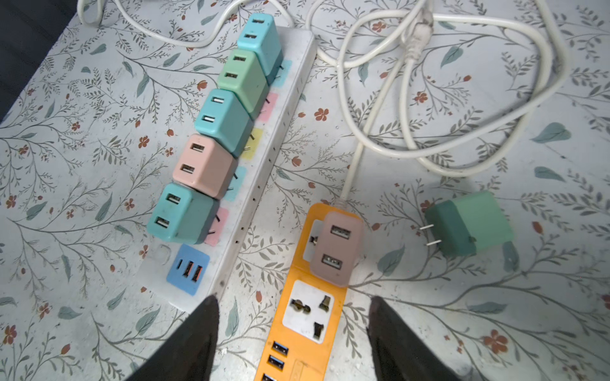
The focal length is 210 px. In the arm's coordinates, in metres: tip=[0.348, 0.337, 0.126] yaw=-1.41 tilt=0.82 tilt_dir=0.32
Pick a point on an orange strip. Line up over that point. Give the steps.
Orange strip: pixel (307, 366)
Spot straight below the gripper: (314, 291)
Error right in the picture ≈ -0.006 m
Error up in the picture ≈ -0.048 m
Picture right, in the arm's axes = (cos(yaw), sin(yaw)) = (cos(-1.41), sin(-1.41)) = (0.160, -0.987)
Picture up, in the arm's axes = (-sin(yaw), cos(yaw)) = (0.987, 0.160)
Move = error right × picture right + error up × picture up = -0.006 × (0.160, -0.987) + (-0.048) × (0.987, 0.160) = (-0.048, -0.002) m
Target = tip + move = (0.348, 0.337) + (-0.048, -0.002) = (0.300, 0.335) m
Length of the move = √((-0.048)² + (-0.002)²) = 0.048 m
Already lined up (within 0.02 m)? 0.048 ≥ 0.02, so no
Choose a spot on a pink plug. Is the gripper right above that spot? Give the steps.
Pink plug: pixel (335, 248)
Spot straight below the gripper: (314, 291)
Error right in the picture ≈ 0.019 m
Error up in the picture ≈ 0.028 m
Picture right, in the arm's axes = (cos(yaw), sin(yaw)) = (cos(-1.41), sin(-1.41)) = (0.160, -0.987)
Picture up, in the arm's axes = (-sin(yaw), cos(yaw)) = (0.987, 0.160)
Move = error right × picture right + error up × picture up = 0.019 × (0.160, -0.987) + 0.028 × (0.987, 0.160) = (0.031, -0.014) m
Target = tip + move = (0.348, 0.337) + (0.031, -0.014) = (0.379, 0.323) m
Length of the move = √(0.031² + (-0.014)²) = 0.034 m
Lined up (within 0.02 m)? 0.034 ≥ 0.02, so no
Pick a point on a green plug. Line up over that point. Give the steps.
Green plug: pixel (468, 224)
Spot straight below the gripper: (314, 291)
Error right in the picture ≈ 0.124 m
Error up in the picture ≈ 0.049 m
Picture right, in the arm's axes = (cos(yaw), sin(yaw)) = (cos(-1.41), sin(-1.41)) = (0.160, -0.987)
Picture up, in the arm's axes = (-sin(yaw), cos(yaw)) = (0.987, 0.160)
Move = error right × picture right + error up × picture up = 0.124 × (0.160, -0.987) + 0.049 × (0.987, 0.160) = (0.068, -0.115) m
Target = tip + move = (0.348, 0.337) + (0.068, -0.115) = (0.416, 0.222) m
Length of the move = √(0.068² + (-0.115)²) = 0.134 m
Already lined up (within 0.02 m)? 0.134 ≥ 0.02, so no
